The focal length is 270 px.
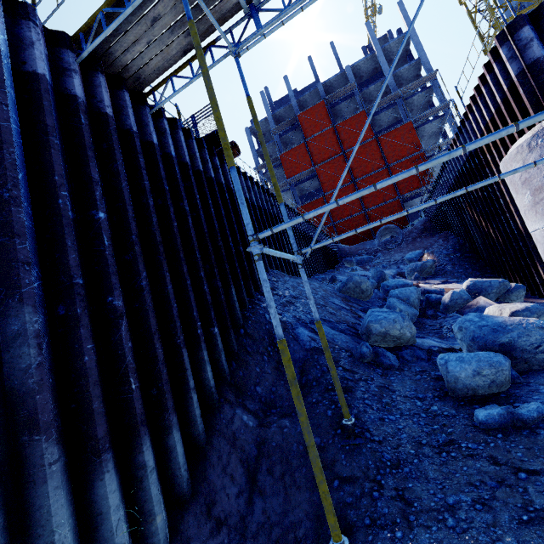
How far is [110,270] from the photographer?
148 inches

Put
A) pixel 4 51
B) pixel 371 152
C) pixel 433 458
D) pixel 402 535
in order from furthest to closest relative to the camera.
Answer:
pixel 371 152 → pixel 4 51 → pixel 433 458 → pixel 402 535

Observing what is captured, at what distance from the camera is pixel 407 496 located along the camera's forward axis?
2932 millimetres

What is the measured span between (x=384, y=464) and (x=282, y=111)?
45683 millimetres

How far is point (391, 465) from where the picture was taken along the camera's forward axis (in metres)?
3.35

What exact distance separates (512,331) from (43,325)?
6682mm

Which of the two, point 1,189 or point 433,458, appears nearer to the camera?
point 1,189

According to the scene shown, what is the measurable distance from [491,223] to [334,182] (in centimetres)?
2478

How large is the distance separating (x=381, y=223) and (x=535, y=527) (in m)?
3.25

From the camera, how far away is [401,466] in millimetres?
3312

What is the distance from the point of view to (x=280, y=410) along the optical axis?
4848mm

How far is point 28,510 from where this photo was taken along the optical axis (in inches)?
94.7

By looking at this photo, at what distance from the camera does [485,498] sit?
2.61 metres

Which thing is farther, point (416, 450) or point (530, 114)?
point (530, 114)

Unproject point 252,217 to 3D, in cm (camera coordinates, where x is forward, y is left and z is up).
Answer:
(912, 67, 184)

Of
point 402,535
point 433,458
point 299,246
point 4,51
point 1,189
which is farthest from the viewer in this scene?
point 299,246

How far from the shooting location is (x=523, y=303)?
6.91m

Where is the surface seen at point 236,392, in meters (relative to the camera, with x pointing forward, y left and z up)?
(5.12, 0.66, -2.26)

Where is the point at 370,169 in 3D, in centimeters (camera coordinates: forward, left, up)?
(3262, -1178, 1229)

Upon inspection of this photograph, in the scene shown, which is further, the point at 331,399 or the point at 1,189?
the point at 331,399

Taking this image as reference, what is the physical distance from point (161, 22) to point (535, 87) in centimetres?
844

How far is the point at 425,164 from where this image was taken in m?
2.27

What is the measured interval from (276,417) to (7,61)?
6.38 meters
